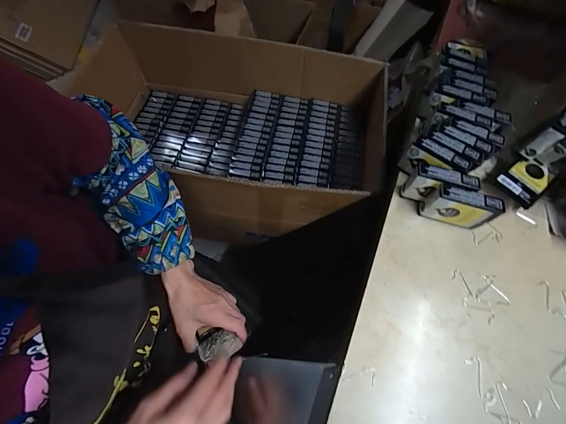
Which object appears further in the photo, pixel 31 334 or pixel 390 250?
pixel 390 250

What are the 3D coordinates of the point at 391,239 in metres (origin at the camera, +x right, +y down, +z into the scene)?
(0.140, 0.036, 0.337)

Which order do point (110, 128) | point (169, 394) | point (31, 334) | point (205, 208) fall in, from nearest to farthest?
point (31, 334), point (169, 394), point (110, 128), point (205, 208)

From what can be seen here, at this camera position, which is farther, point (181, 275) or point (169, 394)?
point (181, 275)

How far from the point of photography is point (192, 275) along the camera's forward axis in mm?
398

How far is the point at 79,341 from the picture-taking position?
0.198 m

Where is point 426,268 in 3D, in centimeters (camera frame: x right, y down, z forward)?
(17.9, 7.1, 32.7)

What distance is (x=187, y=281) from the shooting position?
15.31 inches

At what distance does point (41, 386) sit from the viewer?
0.729 feet

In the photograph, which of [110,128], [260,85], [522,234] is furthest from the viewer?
[260,85]

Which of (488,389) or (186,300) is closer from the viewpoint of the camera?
(488,389)

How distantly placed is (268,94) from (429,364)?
0.644 meters

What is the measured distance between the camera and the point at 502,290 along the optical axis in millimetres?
315

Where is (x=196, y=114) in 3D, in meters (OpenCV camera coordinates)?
(-0.235, -0.265, 0.707)

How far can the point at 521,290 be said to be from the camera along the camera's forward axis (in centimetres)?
31.6

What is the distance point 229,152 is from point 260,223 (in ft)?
0.716

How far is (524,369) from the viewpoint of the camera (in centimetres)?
27.9

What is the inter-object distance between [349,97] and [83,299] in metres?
0.645

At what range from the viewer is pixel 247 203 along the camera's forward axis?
1.587 ft

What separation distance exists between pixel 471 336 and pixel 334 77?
0.555 m

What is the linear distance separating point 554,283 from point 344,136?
44.2 centimetres

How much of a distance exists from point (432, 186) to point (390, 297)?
0.147 meters

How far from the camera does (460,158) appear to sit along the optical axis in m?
0.328
